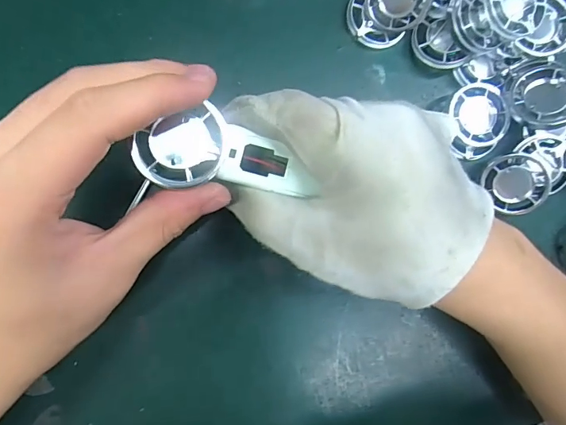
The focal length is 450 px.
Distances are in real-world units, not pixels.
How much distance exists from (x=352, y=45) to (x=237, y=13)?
7.5 centimetres

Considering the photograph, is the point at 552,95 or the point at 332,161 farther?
the point at 552,95

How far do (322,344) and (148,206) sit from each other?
6.14 inches

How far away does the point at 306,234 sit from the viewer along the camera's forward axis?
187 millimetres

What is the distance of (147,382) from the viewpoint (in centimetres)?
26.1

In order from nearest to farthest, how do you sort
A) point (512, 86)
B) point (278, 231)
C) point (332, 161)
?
point (332, 161) → point (278, 231) → point (512, 86)

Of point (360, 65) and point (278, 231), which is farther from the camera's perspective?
point (360, 65)

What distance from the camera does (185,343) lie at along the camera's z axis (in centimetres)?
26.4

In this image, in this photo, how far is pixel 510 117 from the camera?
10.88 inches

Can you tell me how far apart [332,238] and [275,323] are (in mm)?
112

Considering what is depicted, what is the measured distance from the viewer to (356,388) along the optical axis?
11.13 inches

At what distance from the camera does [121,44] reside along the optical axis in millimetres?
257

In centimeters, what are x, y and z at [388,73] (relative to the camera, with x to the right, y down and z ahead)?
(6.7, -8.9, 28.7)

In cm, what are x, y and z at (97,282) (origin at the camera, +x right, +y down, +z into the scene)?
(-6.9, 2.6, 16.5)

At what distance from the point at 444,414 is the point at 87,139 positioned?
278 mm

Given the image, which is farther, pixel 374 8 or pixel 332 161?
pixel 374 8

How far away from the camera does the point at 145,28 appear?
26.2 centimetres

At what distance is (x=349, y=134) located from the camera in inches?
6.53

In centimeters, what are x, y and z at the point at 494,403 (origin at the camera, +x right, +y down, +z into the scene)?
(13.5, 12.2, 29.9)

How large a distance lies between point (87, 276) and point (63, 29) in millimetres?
167

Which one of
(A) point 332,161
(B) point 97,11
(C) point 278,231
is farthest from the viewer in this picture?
(B) point 97,11

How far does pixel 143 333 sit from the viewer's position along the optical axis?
25.8 centimetres

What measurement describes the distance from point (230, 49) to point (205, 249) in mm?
125
